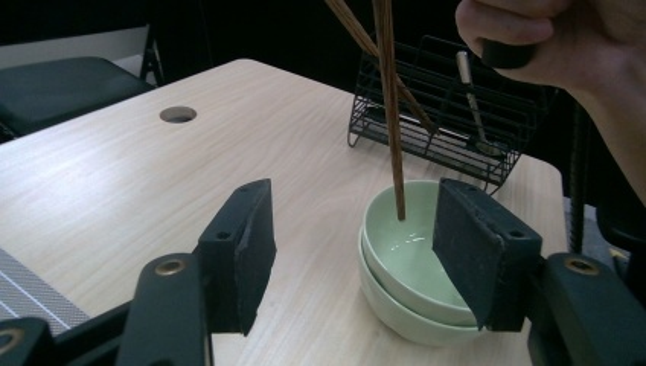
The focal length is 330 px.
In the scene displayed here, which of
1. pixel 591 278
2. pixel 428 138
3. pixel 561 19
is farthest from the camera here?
pixel 428 138

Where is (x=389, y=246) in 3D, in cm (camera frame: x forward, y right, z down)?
(28.4, 5.6, 5.4)

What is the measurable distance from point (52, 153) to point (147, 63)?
79.5 centimetres

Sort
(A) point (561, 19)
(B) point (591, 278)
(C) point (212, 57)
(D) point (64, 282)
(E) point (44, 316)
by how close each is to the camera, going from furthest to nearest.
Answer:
(C) point (212, 57), (D) point (64, 282), (E) point (44, 316), (A) point (561, 19), (B) point (591, 278)

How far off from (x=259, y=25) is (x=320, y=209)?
1.155 metres

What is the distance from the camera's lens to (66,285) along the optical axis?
25.6 cm

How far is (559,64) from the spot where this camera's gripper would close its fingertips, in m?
0.145

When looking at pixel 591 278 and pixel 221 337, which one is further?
pixel 221 337

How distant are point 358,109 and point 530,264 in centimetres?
43.4

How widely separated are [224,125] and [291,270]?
0.841 ft

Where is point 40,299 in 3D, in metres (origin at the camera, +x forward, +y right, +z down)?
(0.245, -0.212, 0.087)

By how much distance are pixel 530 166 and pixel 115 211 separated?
1.798 feet

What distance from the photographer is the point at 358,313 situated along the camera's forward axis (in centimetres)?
27.1

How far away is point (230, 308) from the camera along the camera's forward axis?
0.074m

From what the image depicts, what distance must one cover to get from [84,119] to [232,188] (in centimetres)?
23.6

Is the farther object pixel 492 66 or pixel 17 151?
pixel 17 151

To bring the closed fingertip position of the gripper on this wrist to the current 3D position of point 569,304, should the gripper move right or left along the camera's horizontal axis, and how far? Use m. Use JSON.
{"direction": "right", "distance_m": 0.031}

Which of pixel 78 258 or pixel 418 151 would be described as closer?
pixel 78 258

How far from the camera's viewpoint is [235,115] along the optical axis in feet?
1.607

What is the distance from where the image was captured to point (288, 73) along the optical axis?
2.074 feet

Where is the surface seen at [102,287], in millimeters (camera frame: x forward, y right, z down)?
(258, -174, 82)

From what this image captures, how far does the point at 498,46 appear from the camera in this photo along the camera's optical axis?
166 mm

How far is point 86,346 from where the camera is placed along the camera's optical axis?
61 mm

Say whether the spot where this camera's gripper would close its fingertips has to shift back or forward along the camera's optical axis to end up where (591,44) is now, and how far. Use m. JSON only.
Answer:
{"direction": "forward", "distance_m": 0.051}

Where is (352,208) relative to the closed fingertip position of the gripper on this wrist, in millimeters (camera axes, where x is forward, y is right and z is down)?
(257, 23, 21)

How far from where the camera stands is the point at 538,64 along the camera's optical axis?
6.79 inches

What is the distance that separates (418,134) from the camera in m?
0.494
